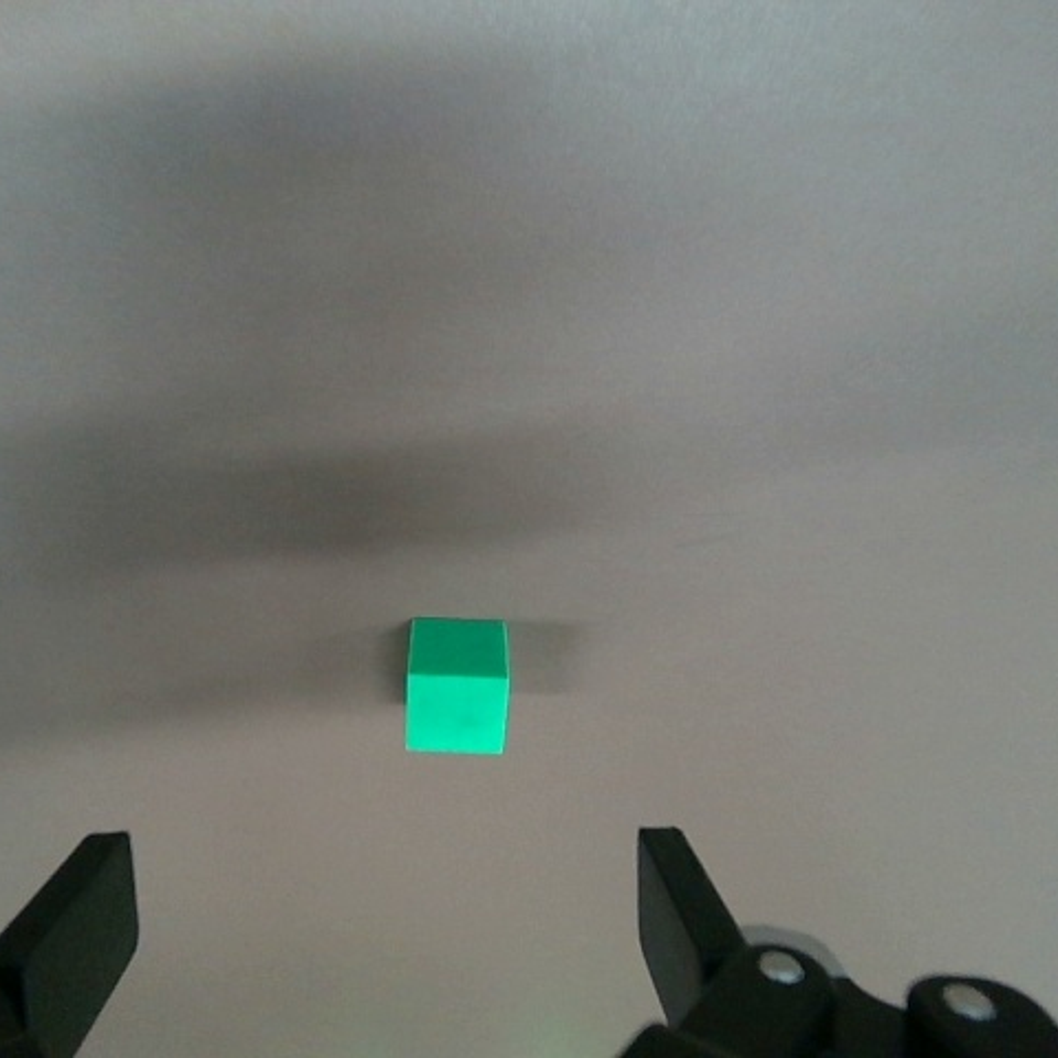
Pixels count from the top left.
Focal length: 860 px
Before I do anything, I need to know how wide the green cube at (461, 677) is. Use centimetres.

That'd be about 3.6 cm.

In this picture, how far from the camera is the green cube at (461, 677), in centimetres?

Estimated at 29.9 cm.

